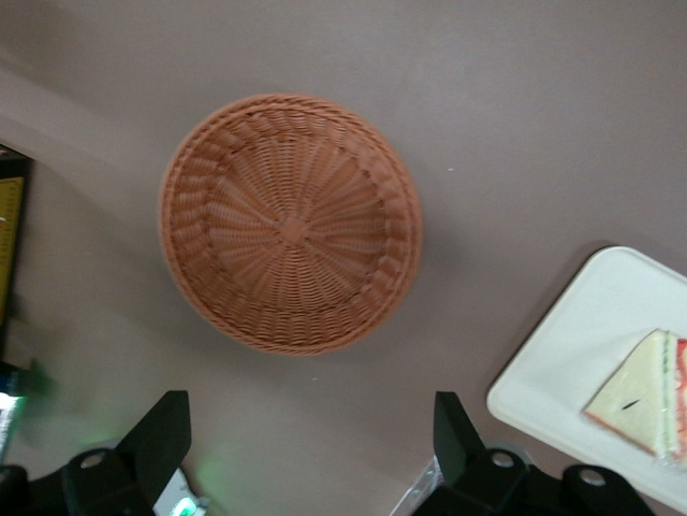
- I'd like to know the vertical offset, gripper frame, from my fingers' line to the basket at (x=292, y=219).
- 0.048 m up
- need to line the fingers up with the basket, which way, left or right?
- Left
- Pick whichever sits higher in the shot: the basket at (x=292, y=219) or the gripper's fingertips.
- The basket at (x=292, y=219)
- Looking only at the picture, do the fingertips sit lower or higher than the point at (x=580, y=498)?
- Higher
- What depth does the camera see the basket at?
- 0.494 m
